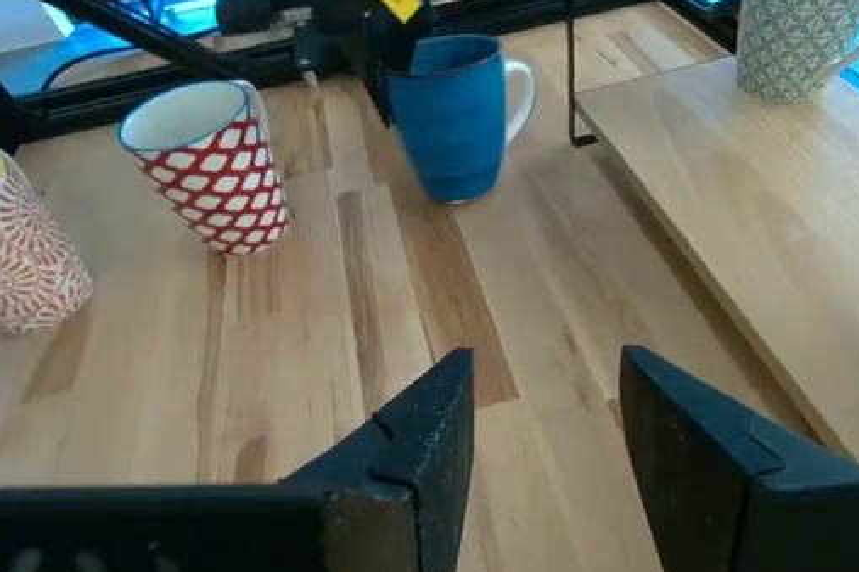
Seen from the wrist camera, if a straight sideways move brings the gripper against the patterned mug at (17, 277), which side of the patterned mug at (17, 277), left or right, gets touched?
[A] right
[B] left
Answer: A
If the patterned mug at (17, 277) slides right in the image, does the sideways gap between it and the blue mug at (447, 97) get smaller?
[A] no
[B] yes
Answer: B
